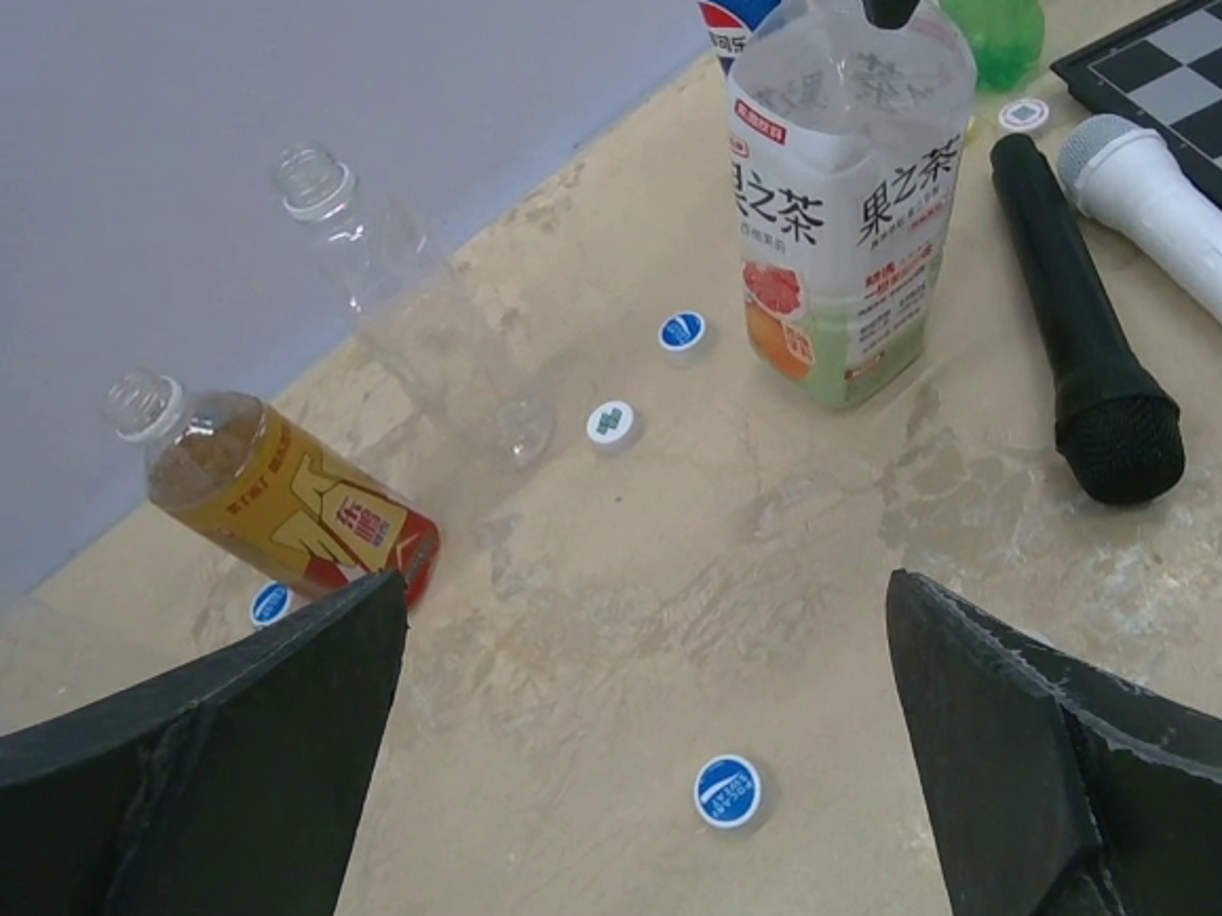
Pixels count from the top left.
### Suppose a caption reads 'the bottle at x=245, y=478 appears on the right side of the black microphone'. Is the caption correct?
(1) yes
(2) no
(2)

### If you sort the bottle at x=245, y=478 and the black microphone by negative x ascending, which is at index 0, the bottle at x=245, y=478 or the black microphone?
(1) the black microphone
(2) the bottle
(1)

